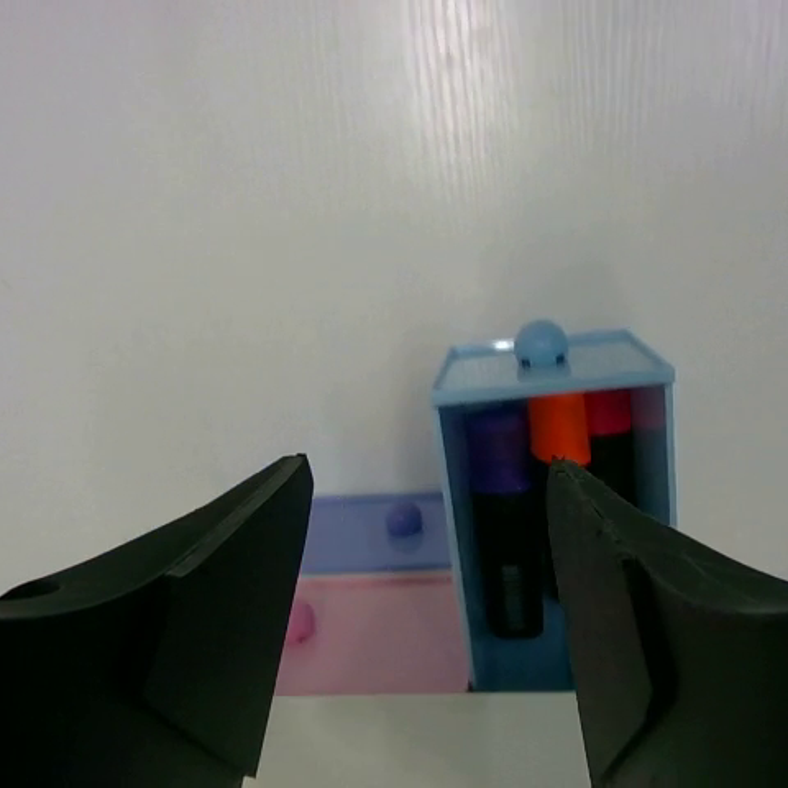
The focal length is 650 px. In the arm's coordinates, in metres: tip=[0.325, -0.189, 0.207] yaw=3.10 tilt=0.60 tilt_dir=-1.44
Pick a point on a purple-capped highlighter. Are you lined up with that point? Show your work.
Purple-capped highlighter: at (499, 452)
Going straight down, the gripper lands at: (450, 408)
Offset right in the picture ≈ 0.012 m
Offset up in the picture ≈ -0.035 m
Picture right, in the arm's axes = (cos(yaw), sin(yaw)) = (cos(3.10), sin(3.10)) = (-0.999, 0.042)
Picture up, in the arm's axes = (-sin(yaw), cos(yaw)) = (-0.042, -0.999)
Move = offset right · picture right + offset up · picture up = 0.012 · (-0.999, 0.042) + (-0.035) · (-0.042, -0.999) = (-0.011, 0.035) m
Goal = tip + move = (0.325, -0.189) + (-0.011, 0.035) = (0.314, -0.154) m
Distance to move = √((-0.011)² + 0.035²) = 0.037 m
Lined up (within 0.02 m)? 0.037 ≥ 0.02, so no
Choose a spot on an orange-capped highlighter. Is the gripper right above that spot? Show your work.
Orange-capped highlighter: at (557, 414)
Going straight down, the gripper lands at: (450, 408)
Offset right in the picture ≈ 0.035 m
Offset up in the picture ≈ -0.015 m
Picture right, in the arm's axes = (cos(yaw), sin(yaw)) = (cos(3.10), sin(3.10)) = (-0.999, 0.042)
Picture up, in the arm's axes = (-sin(yaw), cos(yaw)) = (-0.042, -0.999)
Move = offset right · picture right + offset up · picture up = 0.035 · (-0.999, 0.042) + (-0.015) · (-0.042, -0.999) = (-0.034, 0.016) m
Goal = tip + move = (0.325, -0.189) + (-0.034, 0.016) = (0.291, -0.173) m
Distance to move = √((-0.034)² + 0.016²) = 0.038 m
Lined up (within 0.02 m)? 0.038 ≥ 0.02, so no
